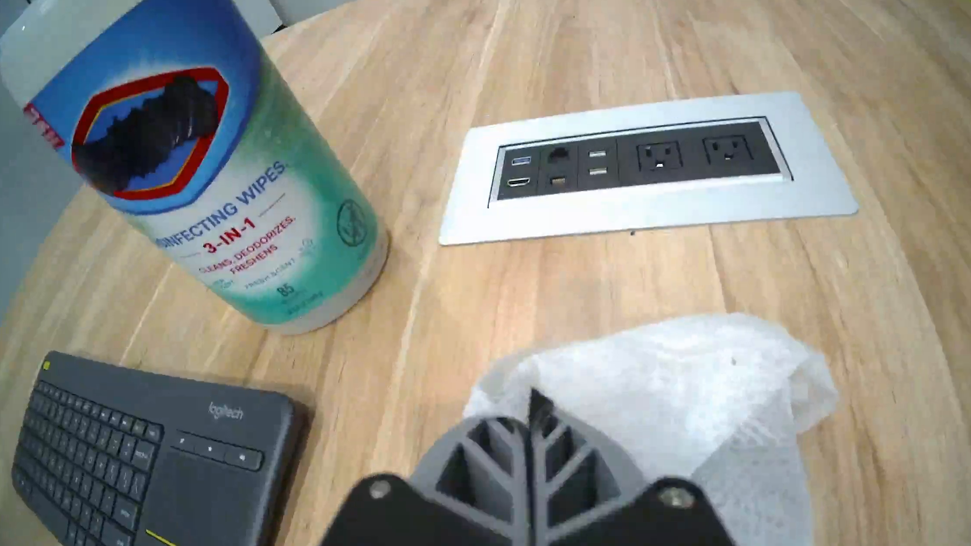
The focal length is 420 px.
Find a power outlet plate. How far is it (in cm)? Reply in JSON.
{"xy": [699, 159], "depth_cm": 25.9}
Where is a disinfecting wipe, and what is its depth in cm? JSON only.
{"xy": [134, 63], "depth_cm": 12.2}
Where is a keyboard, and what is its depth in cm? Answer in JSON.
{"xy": [154, 474], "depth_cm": 19.8}
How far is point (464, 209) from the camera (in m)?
0.282
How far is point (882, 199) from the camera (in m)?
0.213
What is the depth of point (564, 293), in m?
0.228
